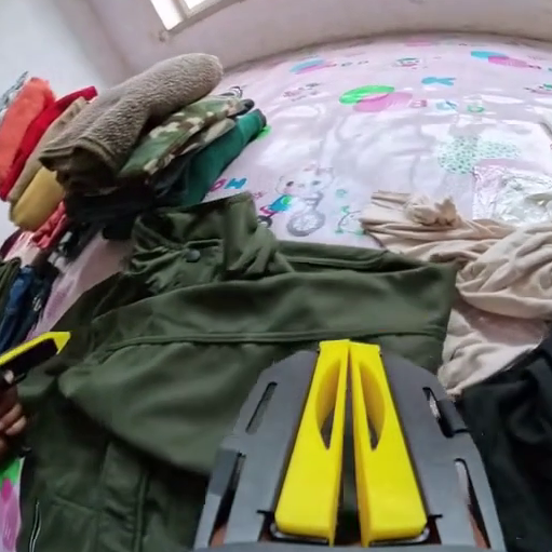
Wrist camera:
the spot at <189, 503> camera depth (cm):
24
deeper object, the spot at <454, 284> vs the spot at <550, 135>:
spot at <550, 135>
closer to viewer the spot at <485, 401> vs the spot at <501, 233>:
spot at <485, 401>
nearest to cam (the spot at <163, 304>|the spot at <148, 212>):
spot at <163, 304>
